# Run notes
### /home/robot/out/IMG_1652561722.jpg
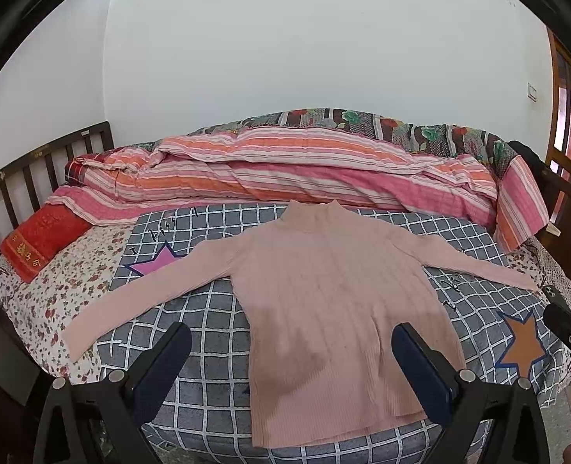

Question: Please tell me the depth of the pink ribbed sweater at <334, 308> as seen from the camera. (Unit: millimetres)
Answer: 344

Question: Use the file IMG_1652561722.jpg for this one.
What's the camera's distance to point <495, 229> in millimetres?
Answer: 567

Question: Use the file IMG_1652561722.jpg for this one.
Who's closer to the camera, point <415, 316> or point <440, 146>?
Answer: point <415, 316>

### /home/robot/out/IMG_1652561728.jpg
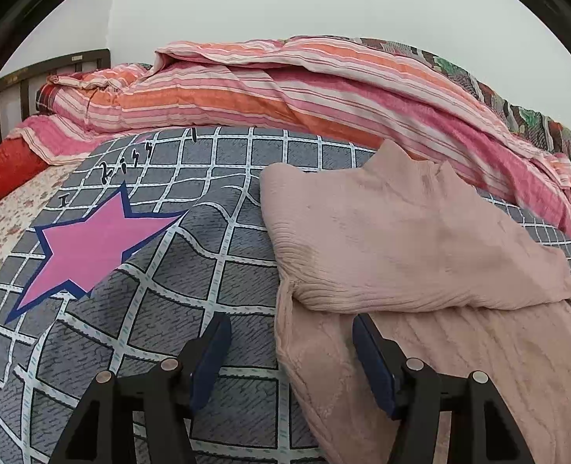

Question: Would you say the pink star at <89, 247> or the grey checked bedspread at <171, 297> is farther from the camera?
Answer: pink star

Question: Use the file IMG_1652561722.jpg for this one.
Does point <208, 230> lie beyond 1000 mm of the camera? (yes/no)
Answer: no

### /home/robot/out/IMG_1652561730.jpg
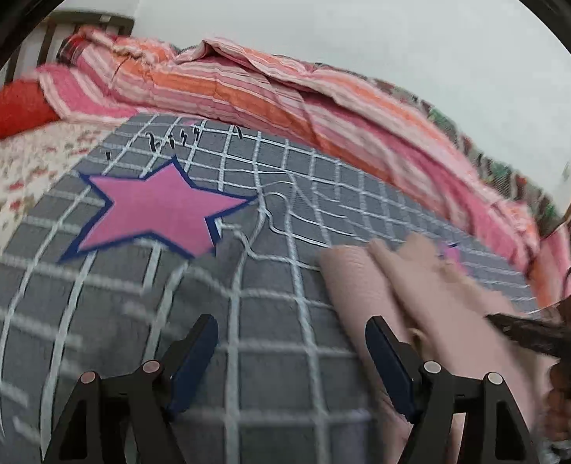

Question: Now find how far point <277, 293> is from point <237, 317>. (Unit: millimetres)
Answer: 34

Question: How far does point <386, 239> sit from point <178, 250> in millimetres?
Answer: 266

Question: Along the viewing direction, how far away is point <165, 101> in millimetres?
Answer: 392

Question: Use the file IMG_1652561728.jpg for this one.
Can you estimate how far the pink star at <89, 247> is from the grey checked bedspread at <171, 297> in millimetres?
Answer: 101

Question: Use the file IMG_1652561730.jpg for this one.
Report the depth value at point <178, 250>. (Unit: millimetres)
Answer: 147

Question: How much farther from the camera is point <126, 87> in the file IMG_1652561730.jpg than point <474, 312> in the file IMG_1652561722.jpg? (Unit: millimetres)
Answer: 52

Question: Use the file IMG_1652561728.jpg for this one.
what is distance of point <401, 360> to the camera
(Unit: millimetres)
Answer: 70

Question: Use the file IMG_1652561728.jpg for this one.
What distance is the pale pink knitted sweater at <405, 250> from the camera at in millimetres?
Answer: 165

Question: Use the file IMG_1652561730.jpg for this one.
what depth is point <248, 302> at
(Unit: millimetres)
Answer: 131

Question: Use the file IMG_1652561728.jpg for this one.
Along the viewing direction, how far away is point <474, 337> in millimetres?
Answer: 103

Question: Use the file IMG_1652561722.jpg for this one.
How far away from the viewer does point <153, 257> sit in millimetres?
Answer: 474

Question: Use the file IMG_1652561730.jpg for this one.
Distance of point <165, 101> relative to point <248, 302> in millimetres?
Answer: 462

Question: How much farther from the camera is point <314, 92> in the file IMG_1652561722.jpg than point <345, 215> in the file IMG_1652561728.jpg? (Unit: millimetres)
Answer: 551

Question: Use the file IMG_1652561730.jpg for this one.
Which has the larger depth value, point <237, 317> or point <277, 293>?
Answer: point <277, 293>

